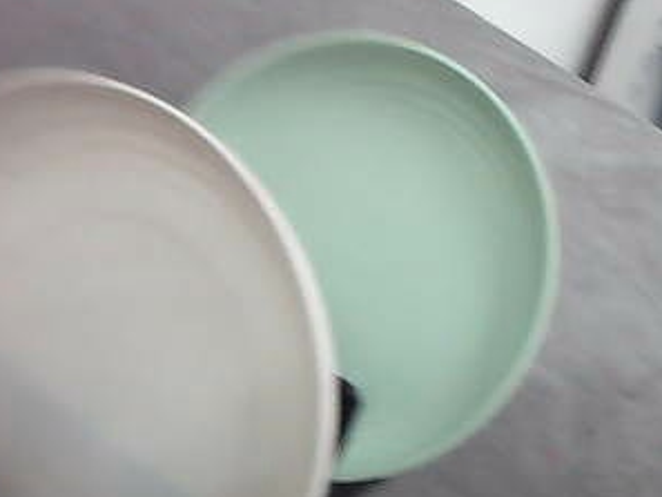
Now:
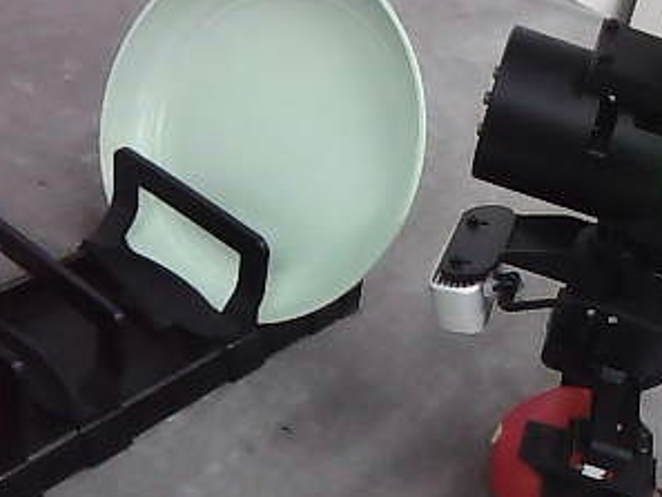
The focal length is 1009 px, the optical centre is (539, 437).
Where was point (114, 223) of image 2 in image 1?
hidden
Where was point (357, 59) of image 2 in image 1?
[457, 174]
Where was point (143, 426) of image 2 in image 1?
out of view
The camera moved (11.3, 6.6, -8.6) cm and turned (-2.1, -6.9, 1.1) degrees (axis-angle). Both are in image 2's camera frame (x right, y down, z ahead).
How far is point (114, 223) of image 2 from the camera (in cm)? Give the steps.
In image 1: hidden, so can't triangulate
Estimated depth ≈ 56.5 cm
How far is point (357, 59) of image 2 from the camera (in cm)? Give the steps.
In image 1: (457, 174)
Lens distortion: small
Without the rotation = (457, 174) rotated by (2.1, 6.9, -1.1) degrees = (573, 135)
Parallax in x = 573 - 357 = 216 px
Pixels from centre = 573 - 539 = 34 px
Depth = (focal length × move right - pixels from centre × move ahead) / parallax = (1009 × 11.3 - 34 × (-8.6)) / 216 = (11401.7 - (-292.4)) / 216 = 11694.1 / 216 = 54.1 cm
